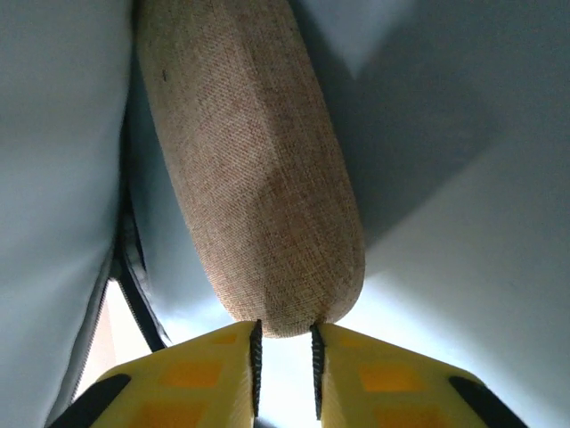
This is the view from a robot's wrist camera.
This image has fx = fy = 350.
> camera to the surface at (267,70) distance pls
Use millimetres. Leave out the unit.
93
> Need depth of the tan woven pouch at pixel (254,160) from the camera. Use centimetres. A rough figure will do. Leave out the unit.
9
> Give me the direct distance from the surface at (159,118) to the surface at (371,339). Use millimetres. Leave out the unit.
93
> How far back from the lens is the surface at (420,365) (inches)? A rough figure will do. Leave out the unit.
3
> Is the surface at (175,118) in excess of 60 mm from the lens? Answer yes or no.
Yes
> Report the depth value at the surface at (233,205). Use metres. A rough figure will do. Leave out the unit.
0.10
